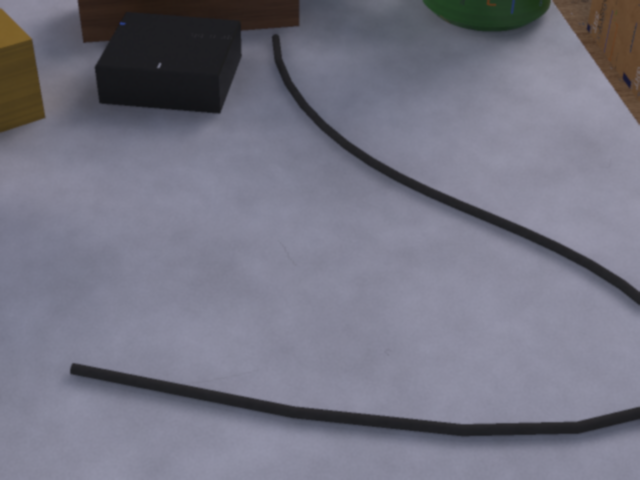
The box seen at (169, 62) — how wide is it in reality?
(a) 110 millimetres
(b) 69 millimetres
(b) 69 millimetres
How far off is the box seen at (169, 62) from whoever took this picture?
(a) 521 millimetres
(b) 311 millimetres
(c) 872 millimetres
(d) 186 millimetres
(a) 521 millimetres
